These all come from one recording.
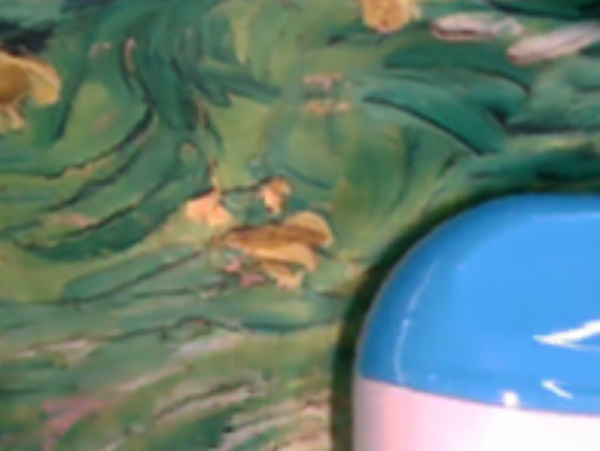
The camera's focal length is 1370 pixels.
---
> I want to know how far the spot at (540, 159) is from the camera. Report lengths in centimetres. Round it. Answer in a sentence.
The camera depth at the spot at (540, 159) is 36 cm.
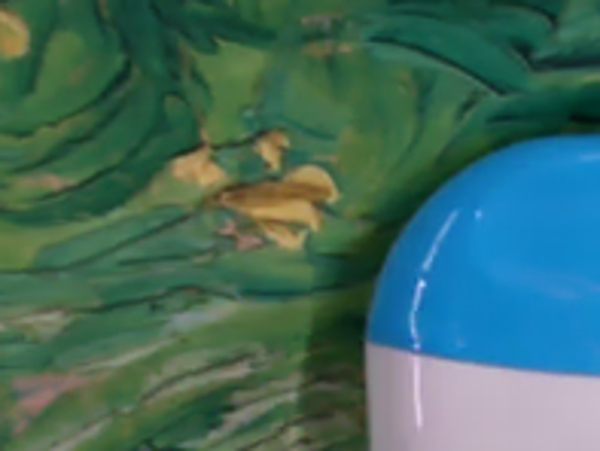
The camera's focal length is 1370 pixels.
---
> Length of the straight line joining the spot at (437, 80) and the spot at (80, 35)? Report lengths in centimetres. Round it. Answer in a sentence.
The straight-line distance between the spot at (437, 80) and the spot at (80, 35) is 8 cm.
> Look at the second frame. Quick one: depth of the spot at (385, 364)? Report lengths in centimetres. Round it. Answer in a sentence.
Measured from the camera, the spot at (385, 364) is 30 cm away.
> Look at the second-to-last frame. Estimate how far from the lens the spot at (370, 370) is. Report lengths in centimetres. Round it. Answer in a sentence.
The distance from the camera to the spot at (370, 370) is 33 cm.
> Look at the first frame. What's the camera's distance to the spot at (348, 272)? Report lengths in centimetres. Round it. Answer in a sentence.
The z-distance from the camera to the spot at (348, 272) is 35 cm.
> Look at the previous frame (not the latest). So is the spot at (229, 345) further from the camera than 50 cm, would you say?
no
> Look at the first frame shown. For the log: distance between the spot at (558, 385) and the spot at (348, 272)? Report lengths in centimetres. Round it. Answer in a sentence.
The actual distance between the spot at (558, 385) and the spot at (348, 272) is close to 6 cm.
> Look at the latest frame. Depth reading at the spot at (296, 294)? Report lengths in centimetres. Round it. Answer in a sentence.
From the lens, the spot at (296, 294) is about 31 cm away.
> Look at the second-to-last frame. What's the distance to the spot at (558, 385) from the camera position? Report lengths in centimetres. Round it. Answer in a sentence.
From where the picture was taken, the spot at (558, 385) is about 33 cm away.
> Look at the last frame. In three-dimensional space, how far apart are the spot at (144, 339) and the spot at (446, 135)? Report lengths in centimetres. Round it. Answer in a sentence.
A straight line from the spot at (144, 339) to the spot at (446, 135) would be 8 cm long.
